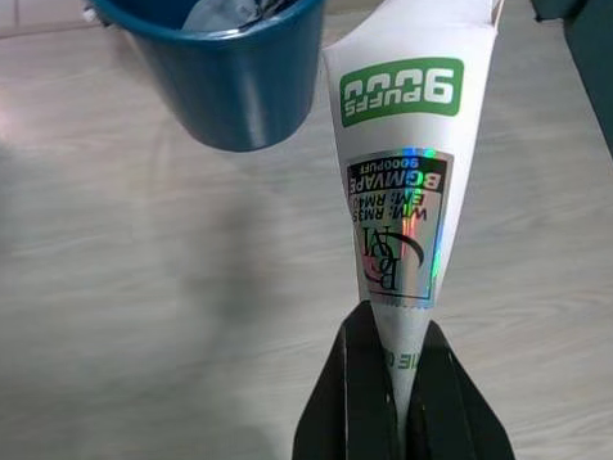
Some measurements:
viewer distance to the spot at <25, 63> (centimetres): 87.0
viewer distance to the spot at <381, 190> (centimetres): 7.3
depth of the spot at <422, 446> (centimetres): 6.6
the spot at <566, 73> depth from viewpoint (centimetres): 85.2
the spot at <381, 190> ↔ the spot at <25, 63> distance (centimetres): 95.3
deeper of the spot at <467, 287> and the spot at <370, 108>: spot at <467, 287>
